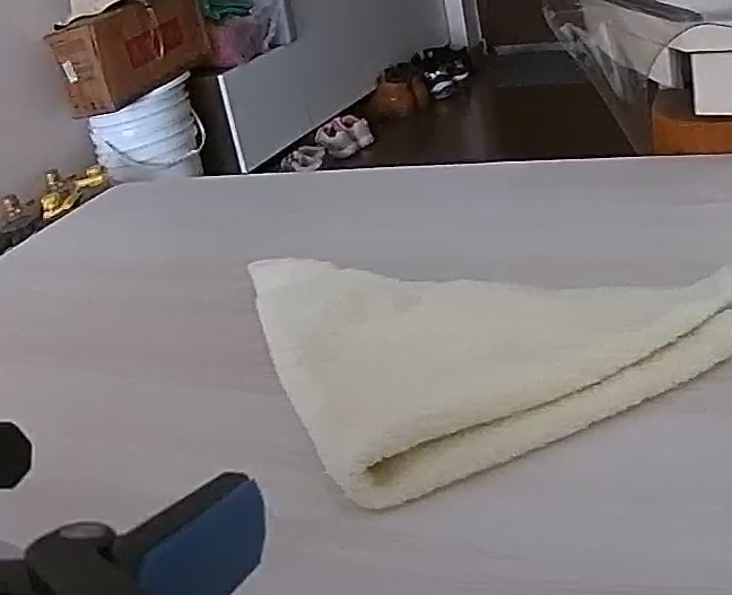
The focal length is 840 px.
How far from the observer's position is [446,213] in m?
0.488

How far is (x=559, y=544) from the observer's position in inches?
9.26

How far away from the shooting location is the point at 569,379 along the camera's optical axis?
290mm

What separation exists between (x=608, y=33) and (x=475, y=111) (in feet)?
8.147

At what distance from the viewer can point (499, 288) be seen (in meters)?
0.357

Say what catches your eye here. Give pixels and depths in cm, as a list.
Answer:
- white bucket (148,134): 217.1 cm

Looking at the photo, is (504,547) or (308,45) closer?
(504,547)

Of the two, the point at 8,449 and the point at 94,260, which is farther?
the point at 94,260

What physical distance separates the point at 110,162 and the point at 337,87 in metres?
0.947

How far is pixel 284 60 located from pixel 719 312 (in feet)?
7.913

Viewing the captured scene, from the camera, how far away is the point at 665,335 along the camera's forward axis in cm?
30.1

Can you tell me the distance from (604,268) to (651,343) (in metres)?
0.089

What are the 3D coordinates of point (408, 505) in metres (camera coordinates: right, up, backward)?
(0.013, -0.068, -0.270)

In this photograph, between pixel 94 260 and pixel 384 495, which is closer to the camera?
pixel 384 495

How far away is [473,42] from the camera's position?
11.642 ft

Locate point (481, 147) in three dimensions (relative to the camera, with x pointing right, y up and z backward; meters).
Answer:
(0.357, 0.472, -2.584)

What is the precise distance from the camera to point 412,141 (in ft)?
9.122

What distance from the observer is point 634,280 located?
1.197 ft
